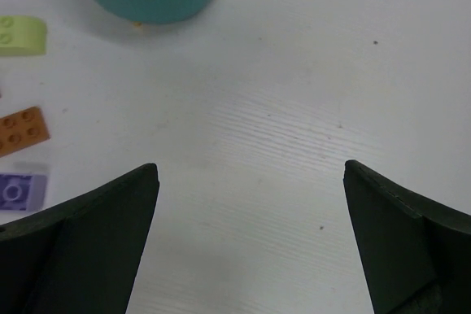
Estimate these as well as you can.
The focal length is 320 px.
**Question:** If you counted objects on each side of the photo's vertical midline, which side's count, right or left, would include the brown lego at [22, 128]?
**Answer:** Left

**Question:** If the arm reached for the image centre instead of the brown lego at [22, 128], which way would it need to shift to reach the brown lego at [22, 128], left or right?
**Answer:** Left

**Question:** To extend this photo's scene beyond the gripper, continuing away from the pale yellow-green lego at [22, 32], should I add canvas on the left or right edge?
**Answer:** Right

